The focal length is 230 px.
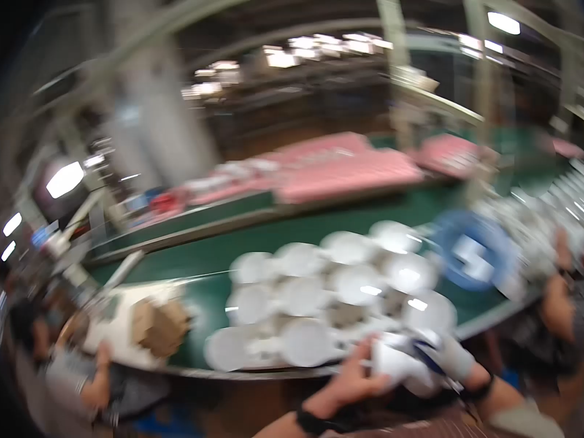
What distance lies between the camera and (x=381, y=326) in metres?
0.483

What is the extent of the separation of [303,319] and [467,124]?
817 millimetres

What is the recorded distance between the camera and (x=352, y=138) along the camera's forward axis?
1311 millimetres

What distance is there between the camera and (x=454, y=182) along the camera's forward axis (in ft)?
2.649

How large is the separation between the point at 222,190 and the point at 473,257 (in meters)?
1.259

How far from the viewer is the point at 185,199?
4.469 ft

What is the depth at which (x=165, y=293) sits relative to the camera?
804 millimetres

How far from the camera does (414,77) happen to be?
80.9cm

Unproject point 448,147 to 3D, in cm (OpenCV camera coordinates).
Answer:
(75.0, -36.0, 85.8)

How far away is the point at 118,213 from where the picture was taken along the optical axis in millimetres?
1271

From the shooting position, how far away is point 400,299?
53.7 cm

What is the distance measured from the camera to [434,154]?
874 mm

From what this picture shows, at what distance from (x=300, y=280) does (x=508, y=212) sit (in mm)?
802

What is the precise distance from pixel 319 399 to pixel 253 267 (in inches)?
16.96

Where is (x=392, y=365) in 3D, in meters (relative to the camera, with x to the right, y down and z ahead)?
(0.163, 0.246, 0.289)

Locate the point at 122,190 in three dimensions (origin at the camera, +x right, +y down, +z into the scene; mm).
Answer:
(-1539, -266, 1587)
